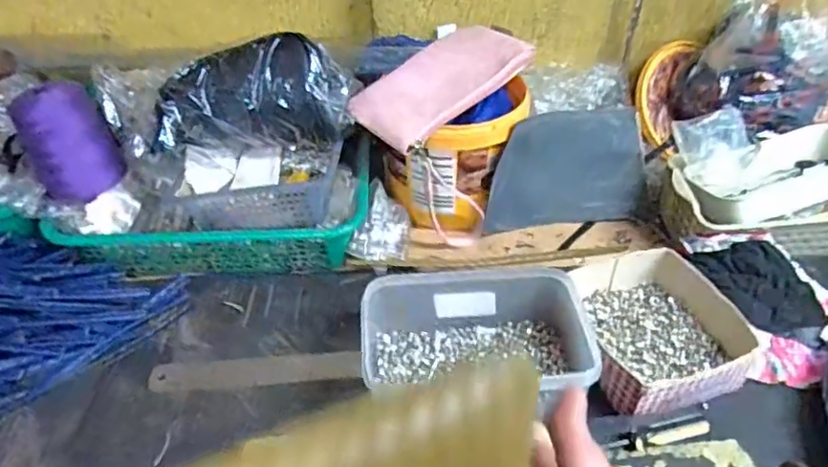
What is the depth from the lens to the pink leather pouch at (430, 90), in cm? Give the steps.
Edges: (369, 131), (510, 35)
Physical size parallel to the image plane ~ 19.3 cm
Apparent size = sqrt((510 - 369)**2 + (131 - 35)**2) = 171 px
Focal length ~ 590 px
Depth = focal length * physical size / apparent size = 590 * 19.3 / 171 = 66.6 cm
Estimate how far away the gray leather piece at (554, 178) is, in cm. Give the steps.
Edges: (492, 178), (644, 178)
Physical size parallel to the image plane ~ 18.8 cm
Apparent size = 644 - 492 = 152 px
Depth = focal length * physical size / apparent size = 590 * 18.8 / 152 = 73.0 cm
